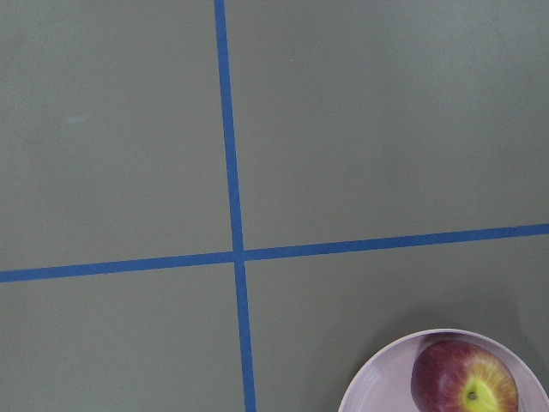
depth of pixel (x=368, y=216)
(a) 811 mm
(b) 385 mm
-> b
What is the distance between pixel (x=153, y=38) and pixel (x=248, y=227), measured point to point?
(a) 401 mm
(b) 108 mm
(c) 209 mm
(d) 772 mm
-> c
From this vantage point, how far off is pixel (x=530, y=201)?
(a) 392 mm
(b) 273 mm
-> a
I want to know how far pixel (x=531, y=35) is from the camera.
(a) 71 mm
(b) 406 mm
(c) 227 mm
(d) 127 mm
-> b
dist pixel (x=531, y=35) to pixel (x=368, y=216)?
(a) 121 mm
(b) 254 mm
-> b
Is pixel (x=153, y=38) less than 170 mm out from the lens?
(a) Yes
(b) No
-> b
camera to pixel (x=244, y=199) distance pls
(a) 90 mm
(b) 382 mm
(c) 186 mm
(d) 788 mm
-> b
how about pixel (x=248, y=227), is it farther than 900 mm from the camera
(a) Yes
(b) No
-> b
